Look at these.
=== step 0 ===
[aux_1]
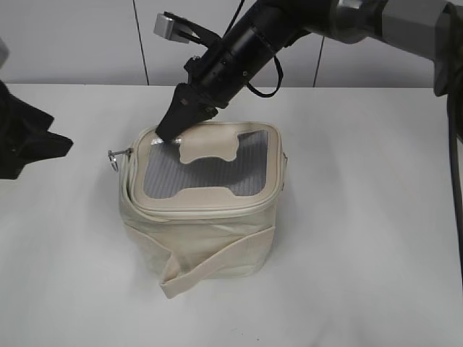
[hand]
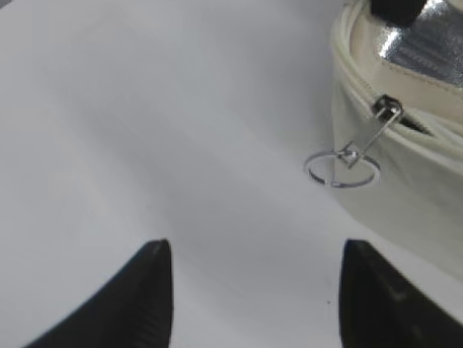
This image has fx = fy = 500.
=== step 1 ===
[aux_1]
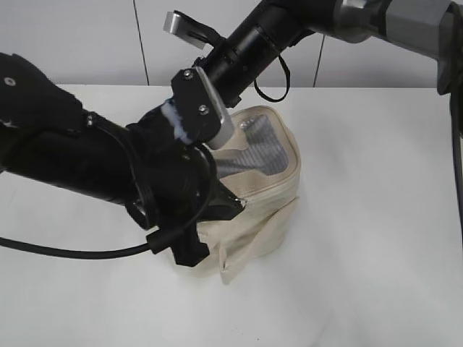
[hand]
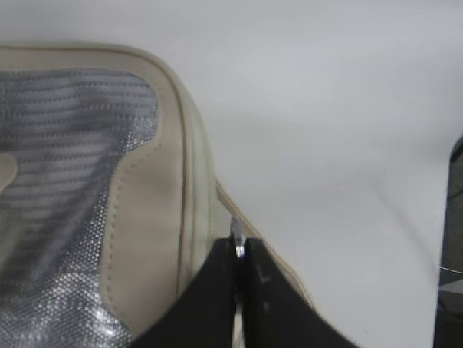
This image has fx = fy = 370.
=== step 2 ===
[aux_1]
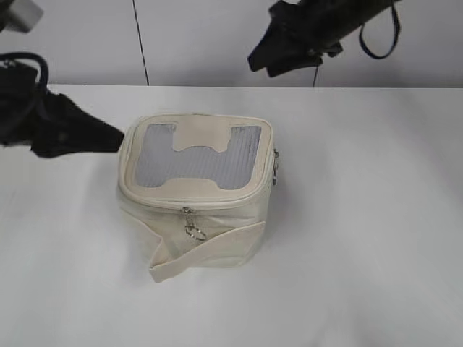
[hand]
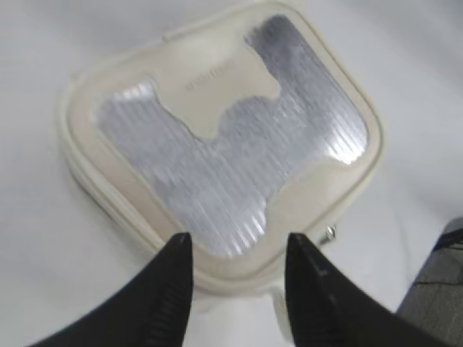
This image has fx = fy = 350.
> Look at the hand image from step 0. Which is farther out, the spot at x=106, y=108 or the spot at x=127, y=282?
the spot at x=106, y=108
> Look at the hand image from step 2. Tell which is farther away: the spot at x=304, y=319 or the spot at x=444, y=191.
The more distant is the spot at x=444, y=191.
